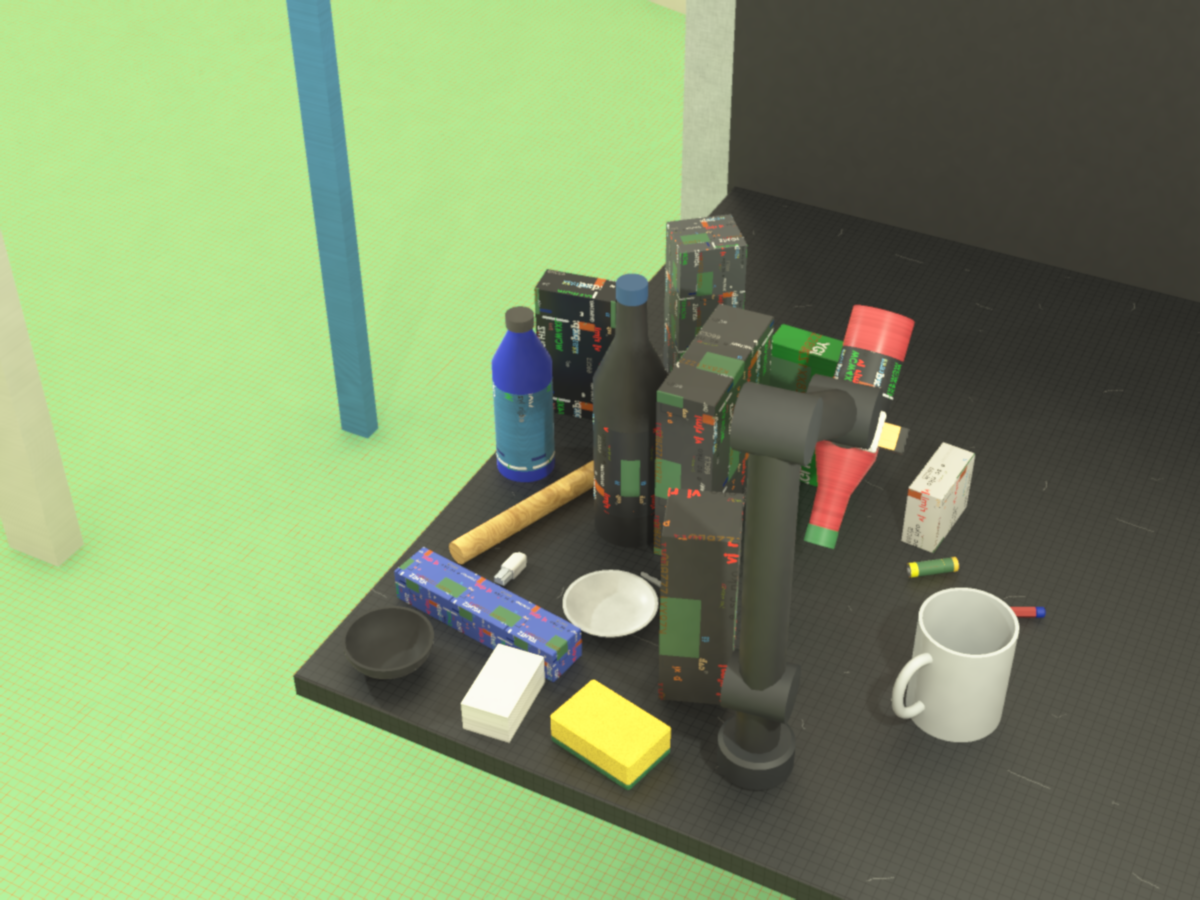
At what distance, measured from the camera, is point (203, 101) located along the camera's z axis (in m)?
4.33

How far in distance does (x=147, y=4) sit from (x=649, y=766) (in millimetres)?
3832

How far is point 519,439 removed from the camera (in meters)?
1.81

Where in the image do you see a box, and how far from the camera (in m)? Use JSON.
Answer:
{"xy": [937, 497], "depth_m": 1.706}

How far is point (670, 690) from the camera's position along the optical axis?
5.199ft

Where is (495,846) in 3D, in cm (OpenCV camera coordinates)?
(-15.3, 58.1, 249.6)

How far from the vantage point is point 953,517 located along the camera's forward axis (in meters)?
1.77

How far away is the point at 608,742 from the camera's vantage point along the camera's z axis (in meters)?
1.51

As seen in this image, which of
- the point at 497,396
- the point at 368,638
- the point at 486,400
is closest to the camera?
the point at 368,638

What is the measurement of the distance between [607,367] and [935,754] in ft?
1.55

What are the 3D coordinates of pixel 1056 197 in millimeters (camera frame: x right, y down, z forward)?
(566, -313, 2114)

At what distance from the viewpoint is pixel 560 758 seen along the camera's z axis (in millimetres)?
1540

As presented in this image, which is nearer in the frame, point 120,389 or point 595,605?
point 595,605

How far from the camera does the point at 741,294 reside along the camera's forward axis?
1.88m

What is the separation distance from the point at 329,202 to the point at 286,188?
3.617ft

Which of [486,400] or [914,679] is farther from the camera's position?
[486,400]

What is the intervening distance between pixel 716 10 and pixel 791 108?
24.06 inches

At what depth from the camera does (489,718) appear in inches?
60.81
